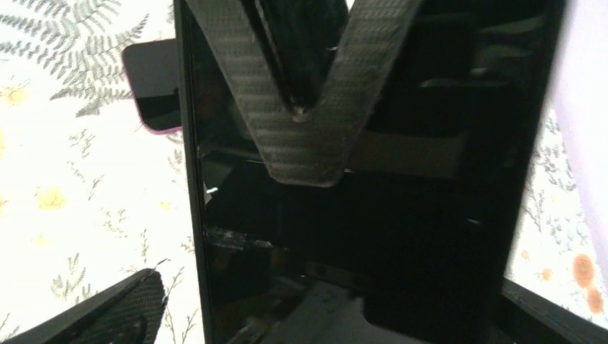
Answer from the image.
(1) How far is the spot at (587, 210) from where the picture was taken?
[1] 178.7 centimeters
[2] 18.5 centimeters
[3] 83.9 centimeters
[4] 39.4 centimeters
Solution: 4
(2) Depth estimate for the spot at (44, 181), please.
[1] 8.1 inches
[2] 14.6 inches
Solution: 1
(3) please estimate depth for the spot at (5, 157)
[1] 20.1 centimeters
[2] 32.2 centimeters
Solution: 1
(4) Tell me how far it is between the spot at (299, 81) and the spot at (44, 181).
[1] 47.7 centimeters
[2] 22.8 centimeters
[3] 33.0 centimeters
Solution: 2
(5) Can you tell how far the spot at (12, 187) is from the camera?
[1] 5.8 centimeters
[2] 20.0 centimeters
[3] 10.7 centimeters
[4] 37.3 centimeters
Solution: 2
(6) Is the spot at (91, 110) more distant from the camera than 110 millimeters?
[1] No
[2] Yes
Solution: 2
